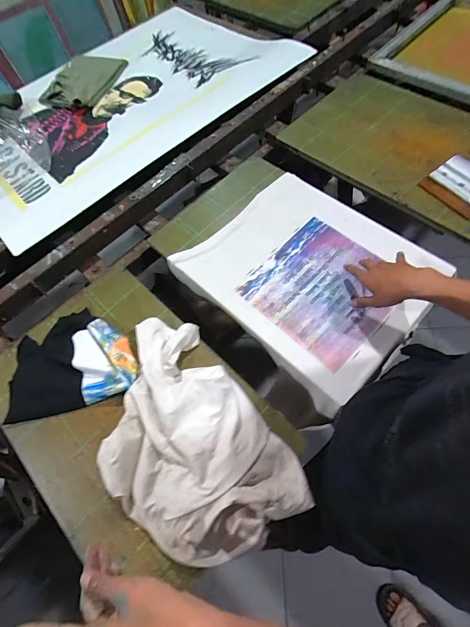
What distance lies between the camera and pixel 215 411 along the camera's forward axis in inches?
21.19

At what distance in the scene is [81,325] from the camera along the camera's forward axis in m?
0.697

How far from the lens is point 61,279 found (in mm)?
770

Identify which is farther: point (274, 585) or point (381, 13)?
point (274, 585)

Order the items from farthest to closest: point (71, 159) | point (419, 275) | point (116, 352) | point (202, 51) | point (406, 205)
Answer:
point (202, 51) → point (71, 159) → point (406, 205) → point (116, 352) → point (419, 275)

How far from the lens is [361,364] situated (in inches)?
23.94

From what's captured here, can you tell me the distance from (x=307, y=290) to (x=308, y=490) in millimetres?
376

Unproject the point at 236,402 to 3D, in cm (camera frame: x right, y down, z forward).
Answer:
(0.2, 15.2, 54.8)

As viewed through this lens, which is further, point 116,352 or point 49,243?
point 49,243

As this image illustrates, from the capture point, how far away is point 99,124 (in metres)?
1.014

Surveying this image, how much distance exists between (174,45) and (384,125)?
80.4 cm

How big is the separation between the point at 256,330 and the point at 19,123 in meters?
1.008

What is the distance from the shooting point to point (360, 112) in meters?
0.878

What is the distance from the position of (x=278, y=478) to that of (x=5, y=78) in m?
2.781

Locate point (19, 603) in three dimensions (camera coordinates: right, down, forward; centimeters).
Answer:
(-83.6, 112.7, 125.0)

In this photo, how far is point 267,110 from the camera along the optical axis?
3.071 ft

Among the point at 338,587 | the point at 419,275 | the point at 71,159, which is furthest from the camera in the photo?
the point at 338,587

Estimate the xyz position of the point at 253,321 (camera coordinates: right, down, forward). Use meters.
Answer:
(0.039, 0.017, 0.662)

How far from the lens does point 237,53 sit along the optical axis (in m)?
1.039

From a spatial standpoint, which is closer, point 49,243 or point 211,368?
point 211,368

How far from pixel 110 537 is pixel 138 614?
0.793 feet

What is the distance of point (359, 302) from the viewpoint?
61.5cm

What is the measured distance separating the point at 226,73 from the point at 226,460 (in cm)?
110.3
